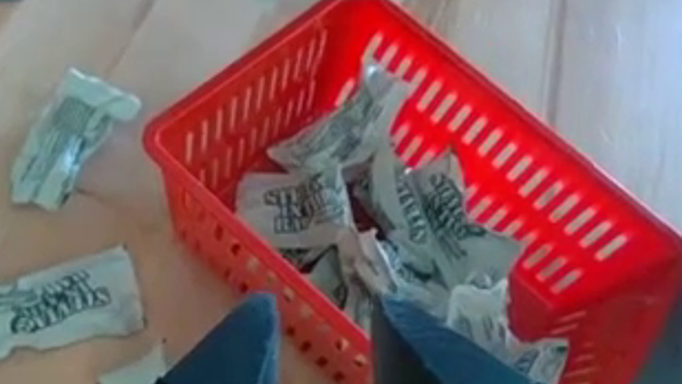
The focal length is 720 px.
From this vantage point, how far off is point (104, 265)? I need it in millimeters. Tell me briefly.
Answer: Relative to the camera, point (104, 265) sits at a depth of 228mm.
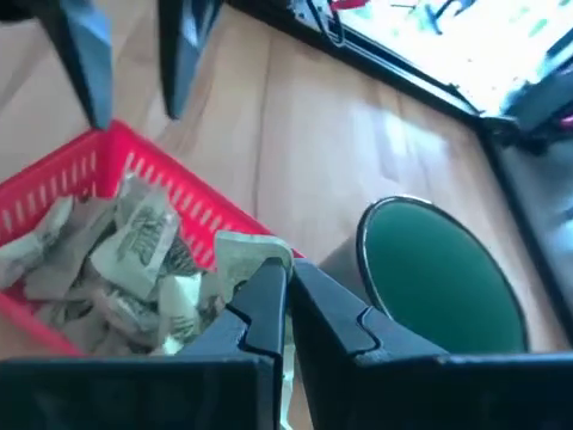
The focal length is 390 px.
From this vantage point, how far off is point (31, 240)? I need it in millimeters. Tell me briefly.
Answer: Relative to the camera, point (31, 240) sits at a depth of 176mm.
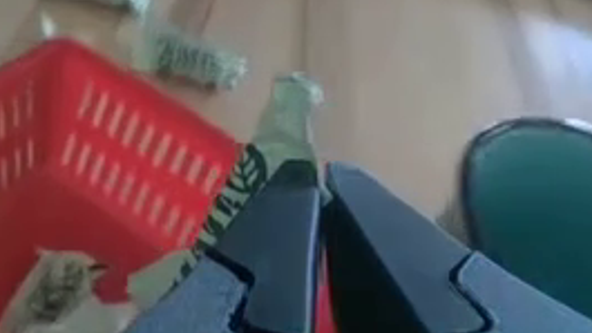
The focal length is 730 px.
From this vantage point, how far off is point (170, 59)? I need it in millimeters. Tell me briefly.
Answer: Relative to the camera, point (170, 59) sits at a depth of 356mm.
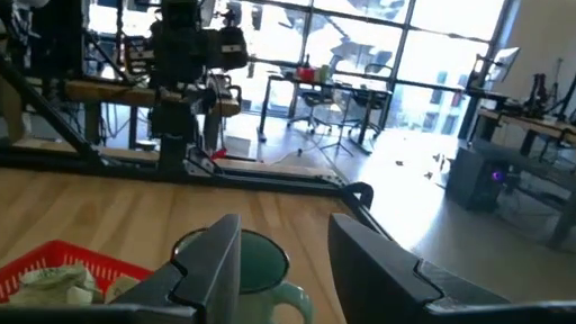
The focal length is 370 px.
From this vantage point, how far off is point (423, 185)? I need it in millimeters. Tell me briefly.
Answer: Relative to the camera, point (423, 185) sits at a depth of 3630mm.
